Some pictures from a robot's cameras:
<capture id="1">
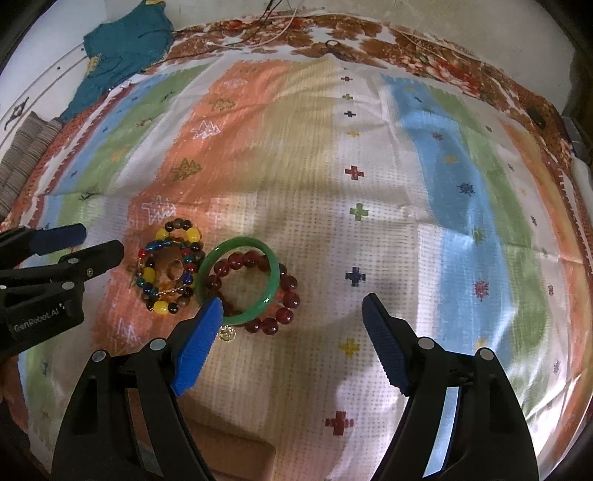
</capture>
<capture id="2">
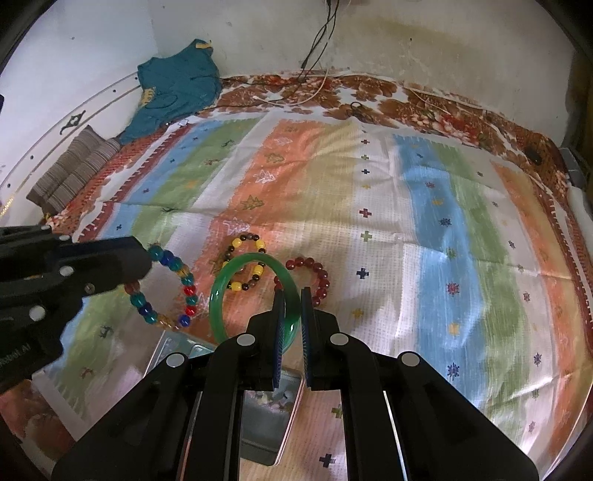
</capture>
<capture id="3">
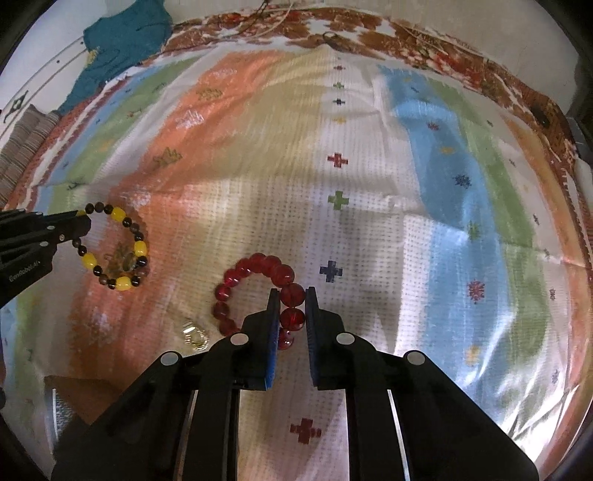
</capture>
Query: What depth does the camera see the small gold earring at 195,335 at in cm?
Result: 14.4cm
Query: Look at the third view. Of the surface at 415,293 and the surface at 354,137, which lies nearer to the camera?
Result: the surface at 415,293
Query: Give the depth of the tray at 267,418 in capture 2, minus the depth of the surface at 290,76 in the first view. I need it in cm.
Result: -14.0cm
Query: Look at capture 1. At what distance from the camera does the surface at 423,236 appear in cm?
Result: 17.8cm
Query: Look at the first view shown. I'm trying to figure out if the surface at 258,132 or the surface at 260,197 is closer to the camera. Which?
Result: the surface at 260,197
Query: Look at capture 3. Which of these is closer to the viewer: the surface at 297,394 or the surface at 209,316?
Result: the surface at 297,394
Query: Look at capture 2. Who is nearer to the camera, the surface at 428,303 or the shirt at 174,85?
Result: the surface at 428,303
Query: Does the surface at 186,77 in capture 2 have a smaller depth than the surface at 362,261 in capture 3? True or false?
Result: false
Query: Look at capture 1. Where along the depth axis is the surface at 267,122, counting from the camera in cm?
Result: 26.2cm
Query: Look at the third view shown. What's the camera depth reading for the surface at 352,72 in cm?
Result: 29.4cm
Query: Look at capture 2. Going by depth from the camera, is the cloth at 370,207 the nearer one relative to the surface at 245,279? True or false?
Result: false
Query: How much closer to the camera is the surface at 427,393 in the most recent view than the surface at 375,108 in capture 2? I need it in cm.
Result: 56.1cm
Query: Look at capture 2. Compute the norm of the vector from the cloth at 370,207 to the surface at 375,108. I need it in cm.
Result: 47.1cm
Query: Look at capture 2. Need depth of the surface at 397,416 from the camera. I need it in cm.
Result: 5.2cm
